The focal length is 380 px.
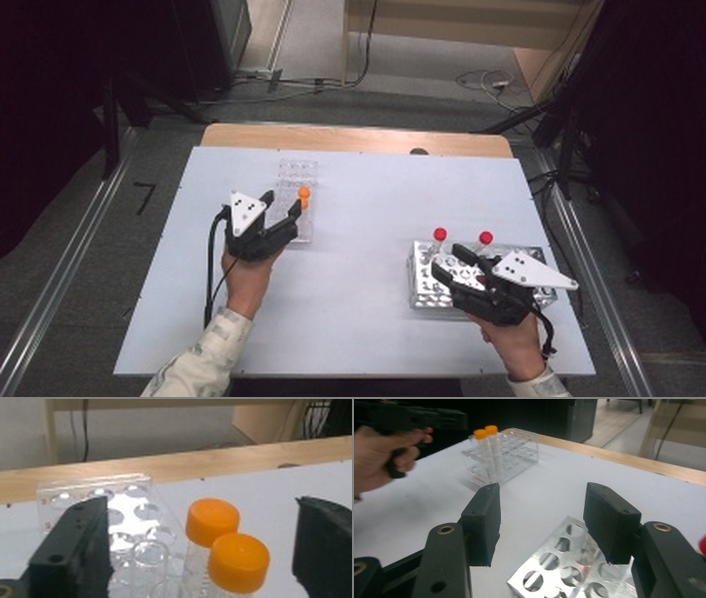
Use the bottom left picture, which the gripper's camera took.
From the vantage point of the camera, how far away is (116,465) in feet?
1.536

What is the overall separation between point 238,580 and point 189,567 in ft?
0.116

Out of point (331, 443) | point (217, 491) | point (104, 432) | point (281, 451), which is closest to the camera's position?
point (217, 491)

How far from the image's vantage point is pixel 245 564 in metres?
0.126

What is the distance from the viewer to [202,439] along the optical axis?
2218mm

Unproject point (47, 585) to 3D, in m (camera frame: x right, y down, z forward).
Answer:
(-0.025, 0.017, 0.071)

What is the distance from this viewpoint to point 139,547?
207 mm

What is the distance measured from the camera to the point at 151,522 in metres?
0.226

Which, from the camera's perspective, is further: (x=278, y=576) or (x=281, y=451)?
(x=281, y=451)

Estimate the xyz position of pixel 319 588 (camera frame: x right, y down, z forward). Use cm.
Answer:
(3.6, 2.3, 9.5)

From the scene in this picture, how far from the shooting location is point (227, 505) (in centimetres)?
15.5

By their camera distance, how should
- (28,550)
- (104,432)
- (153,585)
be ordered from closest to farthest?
(153,585) → (28,550) → (104,432)

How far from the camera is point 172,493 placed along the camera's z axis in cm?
38.8

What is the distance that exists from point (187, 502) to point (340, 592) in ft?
0.961

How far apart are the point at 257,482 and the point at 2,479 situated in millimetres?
284

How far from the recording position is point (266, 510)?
378 millimetres

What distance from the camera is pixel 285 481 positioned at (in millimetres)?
433

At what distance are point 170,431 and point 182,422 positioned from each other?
0.177 m

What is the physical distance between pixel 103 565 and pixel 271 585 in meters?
0.221

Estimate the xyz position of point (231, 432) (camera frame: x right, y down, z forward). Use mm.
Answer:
(337, -399, 2341)

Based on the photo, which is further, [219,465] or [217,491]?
[219,465]

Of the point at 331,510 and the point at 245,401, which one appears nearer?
the point at 331,510

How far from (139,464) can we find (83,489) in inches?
9.26
